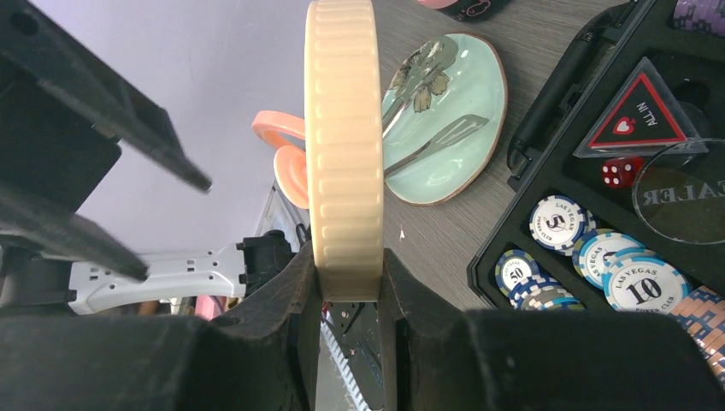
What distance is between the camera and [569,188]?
0.261 meters

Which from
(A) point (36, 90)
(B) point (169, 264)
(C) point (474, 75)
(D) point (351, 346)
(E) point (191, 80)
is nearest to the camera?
(A) point (36, 90)

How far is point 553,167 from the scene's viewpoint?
0.892 feet

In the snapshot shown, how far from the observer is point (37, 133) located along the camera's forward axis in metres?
0.158

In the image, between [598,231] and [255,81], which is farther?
[255,81]

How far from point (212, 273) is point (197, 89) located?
35.8 centimetres

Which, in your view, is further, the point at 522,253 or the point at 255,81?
the point at 255,81

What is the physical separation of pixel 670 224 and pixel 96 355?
26.5cm

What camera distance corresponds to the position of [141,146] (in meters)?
0.133

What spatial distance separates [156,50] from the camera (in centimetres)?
58.9

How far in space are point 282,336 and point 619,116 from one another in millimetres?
269

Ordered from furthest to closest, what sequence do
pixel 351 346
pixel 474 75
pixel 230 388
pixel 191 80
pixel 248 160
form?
pixel 248 160, pixel 191 80, pixel 351 346, pixel 474 75, pixel 230 388

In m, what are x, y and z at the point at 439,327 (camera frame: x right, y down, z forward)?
(0.015, 0.022, 0.070)

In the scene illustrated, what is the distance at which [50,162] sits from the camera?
0.165m

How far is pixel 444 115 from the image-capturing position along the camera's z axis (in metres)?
0.424

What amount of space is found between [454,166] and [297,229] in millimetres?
386

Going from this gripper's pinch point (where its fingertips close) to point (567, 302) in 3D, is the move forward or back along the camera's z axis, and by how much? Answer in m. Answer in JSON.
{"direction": "forward", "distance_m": 0.098}

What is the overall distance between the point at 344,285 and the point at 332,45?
0.070 m

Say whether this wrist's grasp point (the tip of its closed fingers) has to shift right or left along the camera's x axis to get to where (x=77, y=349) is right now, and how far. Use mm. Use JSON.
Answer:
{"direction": "left", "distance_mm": 21}

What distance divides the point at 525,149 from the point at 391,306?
0.274m

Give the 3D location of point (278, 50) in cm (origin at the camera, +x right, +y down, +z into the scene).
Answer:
(-14.5, -29.0, 66.8)

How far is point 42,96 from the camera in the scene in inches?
6.14

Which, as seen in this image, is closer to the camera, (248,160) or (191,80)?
(191,80)

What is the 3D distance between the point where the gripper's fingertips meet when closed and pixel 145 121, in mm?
119

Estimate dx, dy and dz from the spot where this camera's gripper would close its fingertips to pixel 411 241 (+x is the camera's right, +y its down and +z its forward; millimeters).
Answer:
(70, 21, 310)

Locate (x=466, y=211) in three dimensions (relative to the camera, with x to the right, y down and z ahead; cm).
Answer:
(11.6, 0.1, 39.7)

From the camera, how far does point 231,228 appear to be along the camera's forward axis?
85.5 cm
